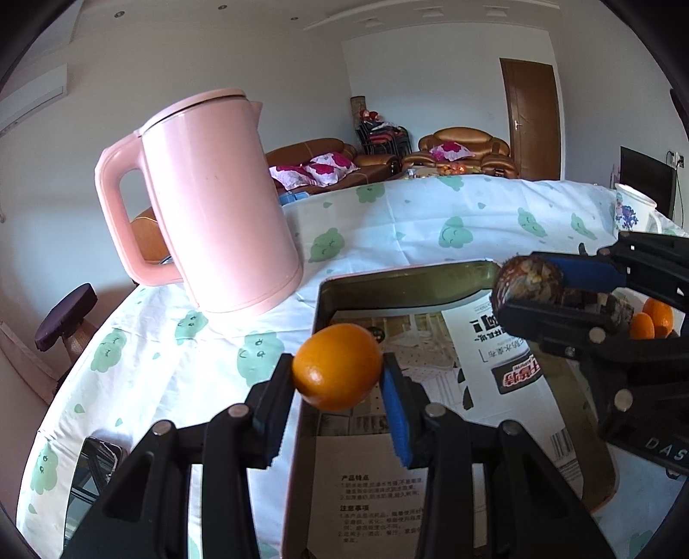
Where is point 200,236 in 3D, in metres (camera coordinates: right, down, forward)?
(-0.129, -0.054, 0.220)

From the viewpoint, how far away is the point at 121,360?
0.219 metres

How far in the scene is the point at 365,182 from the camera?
102.57 inches

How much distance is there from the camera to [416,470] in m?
0.117

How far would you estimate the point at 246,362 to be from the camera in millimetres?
210

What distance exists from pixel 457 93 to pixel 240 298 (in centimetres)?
441.9

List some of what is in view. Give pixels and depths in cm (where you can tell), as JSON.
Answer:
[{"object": "patterned tablecloth", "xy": [431, 224], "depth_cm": 34.0}, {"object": "metal tray", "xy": [388, 284], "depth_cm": 21.3}, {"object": "brown fruit", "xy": [528, 282], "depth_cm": 9.1}, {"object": "white floral mug", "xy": [631, 209]}, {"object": "tall pink kettle", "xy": [215, 202], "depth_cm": 21.0}]

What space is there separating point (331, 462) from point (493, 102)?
177.30 inches

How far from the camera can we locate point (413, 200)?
0.356 meters

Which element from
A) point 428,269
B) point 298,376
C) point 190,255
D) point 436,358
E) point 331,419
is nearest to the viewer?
point 298,376

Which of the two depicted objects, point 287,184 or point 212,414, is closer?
point 212,414

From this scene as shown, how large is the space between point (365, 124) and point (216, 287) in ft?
13.734

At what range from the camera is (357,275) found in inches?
8.25

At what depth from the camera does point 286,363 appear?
0.348ft

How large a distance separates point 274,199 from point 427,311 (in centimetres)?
18.9

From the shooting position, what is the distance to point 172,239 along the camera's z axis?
220 millimetres

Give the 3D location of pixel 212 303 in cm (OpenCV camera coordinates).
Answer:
(-13.2, 1.0, 25.9)
